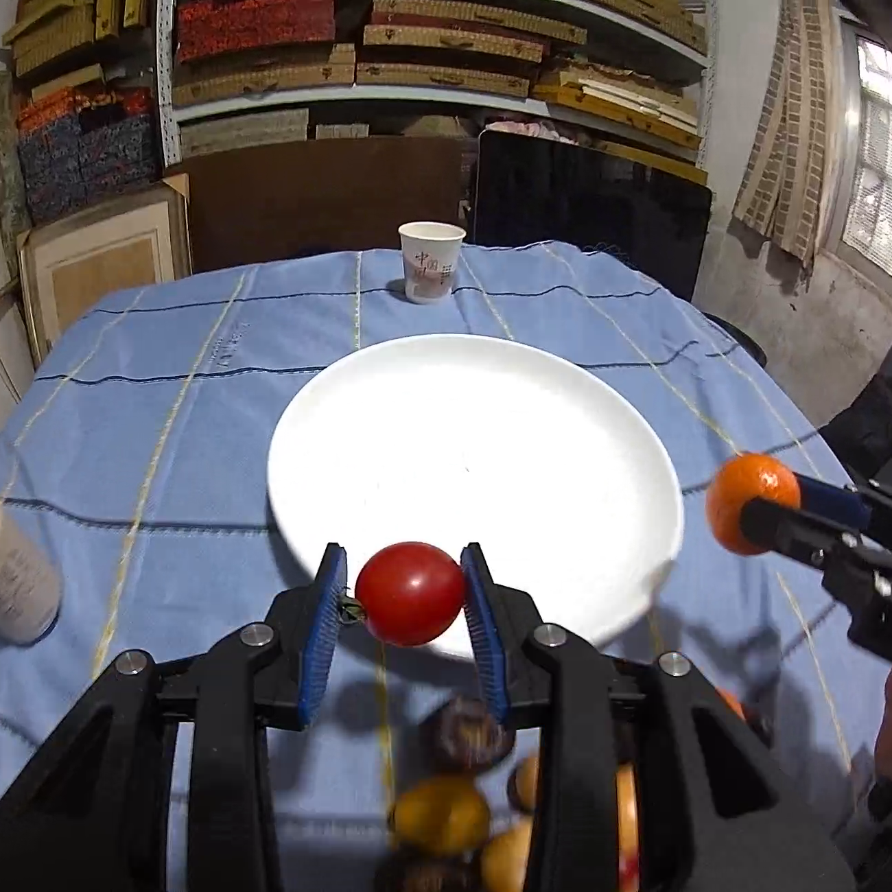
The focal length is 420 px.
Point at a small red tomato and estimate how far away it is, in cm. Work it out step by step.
Pixel: (409, 589)
Opposite edges: (365, 612), (460, 571)
Apparent size = sqrt((460 - 365)^2 + (612 - 571)^2) = 103 px
Actual size ≈ 2.7 cm
Depth = focal length * actual size / apparent size = 420 * 2.7 / 103 = 11.0 cm
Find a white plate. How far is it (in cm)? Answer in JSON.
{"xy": [447, 441], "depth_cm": 28.9}
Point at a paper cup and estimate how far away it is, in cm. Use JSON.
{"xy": [432, 245], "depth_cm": 39.9}
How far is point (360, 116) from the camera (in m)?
0.98
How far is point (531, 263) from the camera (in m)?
0.56
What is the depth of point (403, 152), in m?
1.01
